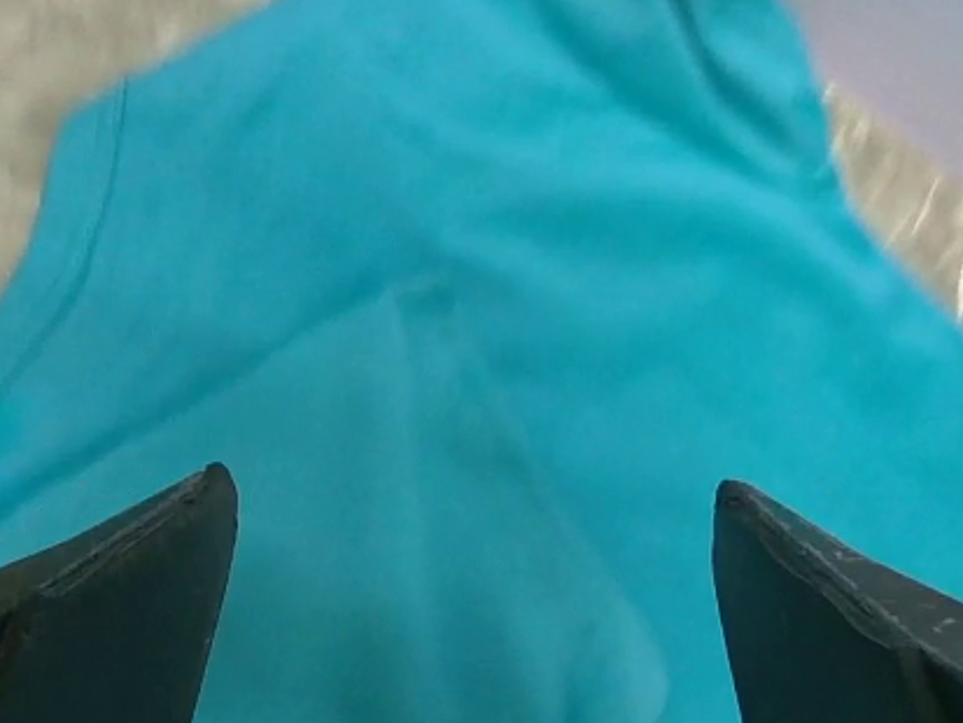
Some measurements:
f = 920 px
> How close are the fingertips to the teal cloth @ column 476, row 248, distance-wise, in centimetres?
13.3 centimetres
